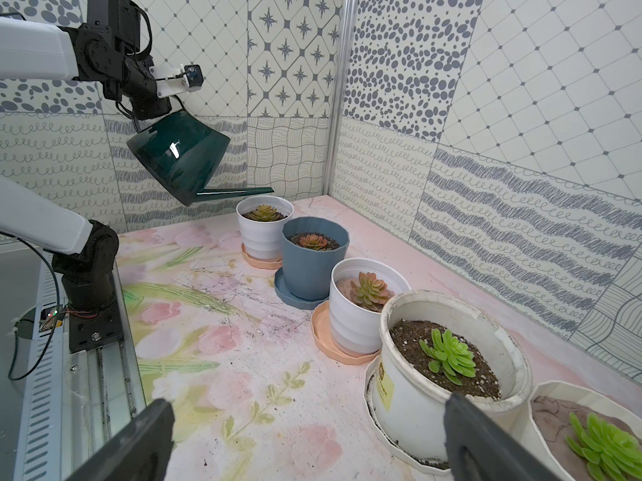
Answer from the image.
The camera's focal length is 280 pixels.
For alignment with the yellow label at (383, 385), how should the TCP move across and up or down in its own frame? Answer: Move the gripper 9.9 centimetres right and 22.3 centimetres down.
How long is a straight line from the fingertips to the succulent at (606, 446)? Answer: Around 35.7 centimetres to the succulent at (606, 446).
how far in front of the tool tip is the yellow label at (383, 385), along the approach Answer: I'd say 19.3 centimetres.
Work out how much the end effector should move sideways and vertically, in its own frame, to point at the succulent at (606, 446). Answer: The in-plane displacement from the gripper axis to the succulent at (606, 446) amounts to 28.4 centimetres right and 19.0 centimetres down.
